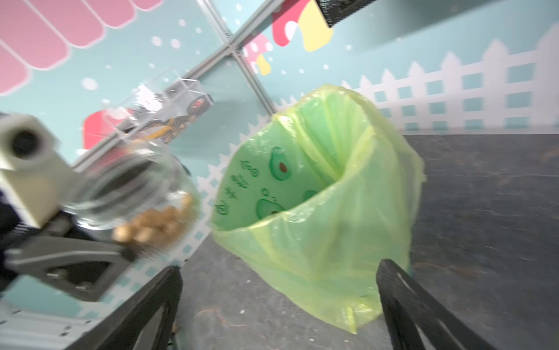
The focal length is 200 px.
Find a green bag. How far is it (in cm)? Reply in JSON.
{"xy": [317, 201], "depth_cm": 16.4}
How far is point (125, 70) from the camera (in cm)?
60.4
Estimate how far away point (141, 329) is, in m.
0.071
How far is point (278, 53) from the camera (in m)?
0.675
